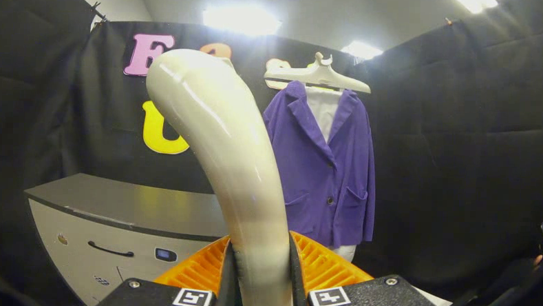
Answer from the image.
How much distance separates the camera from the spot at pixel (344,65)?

It's 1400 mm away.

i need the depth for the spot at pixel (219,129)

Approximately 103 mm.

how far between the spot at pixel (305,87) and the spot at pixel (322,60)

Best guess: 145 mm.

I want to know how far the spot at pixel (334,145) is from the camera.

It's roughly 655 mm from the lens.

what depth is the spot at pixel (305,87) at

I'd say 670 mm.

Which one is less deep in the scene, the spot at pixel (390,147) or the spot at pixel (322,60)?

That would be the spot at pixel (322,60).

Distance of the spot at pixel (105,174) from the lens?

903 mm, roughly.

